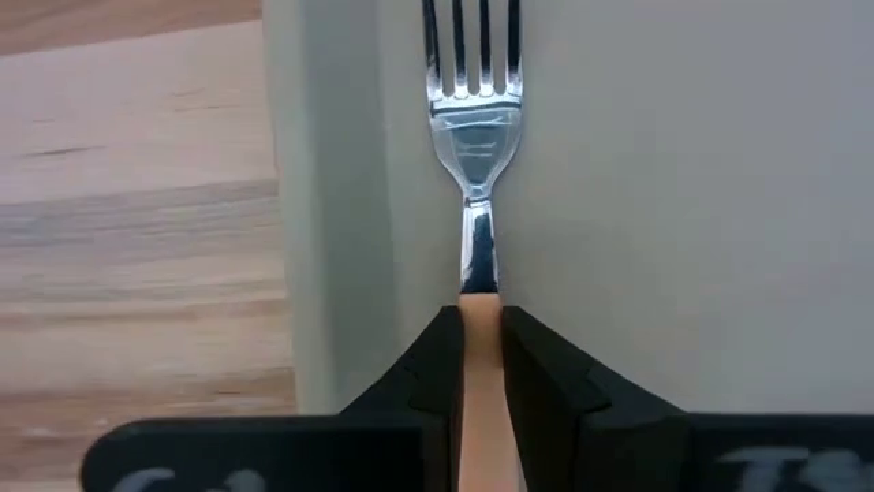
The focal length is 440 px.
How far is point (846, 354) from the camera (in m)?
0.103
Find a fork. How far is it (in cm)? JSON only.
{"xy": [474, 118], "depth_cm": 10.6}
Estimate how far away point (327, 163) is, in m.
0.111
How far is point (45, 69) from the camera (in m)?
0.122
